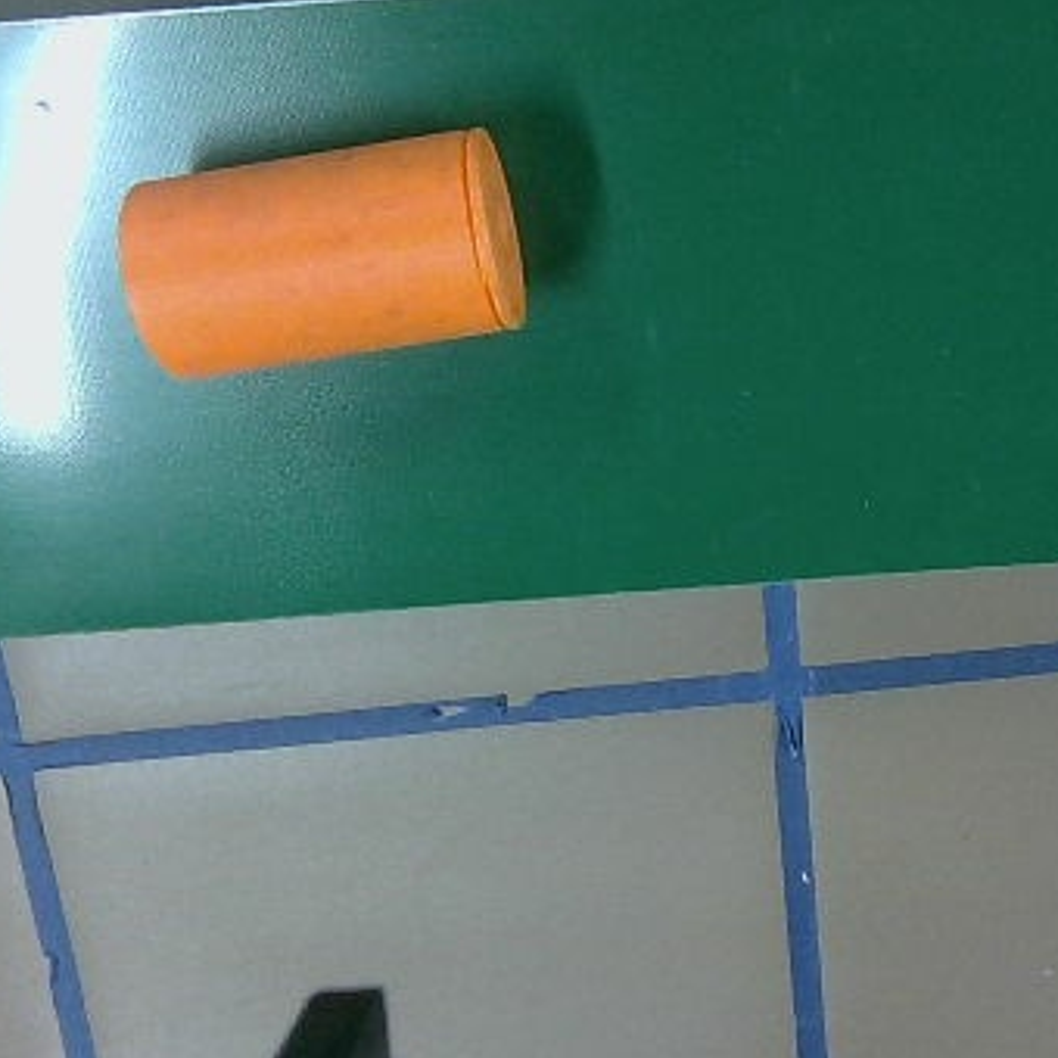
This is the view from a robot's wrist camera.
object width the orange cylinder	4.4 cm
the orange cylinder distance to camera	31.7 cm
longest extent of the orange cylinder	8.7 cm
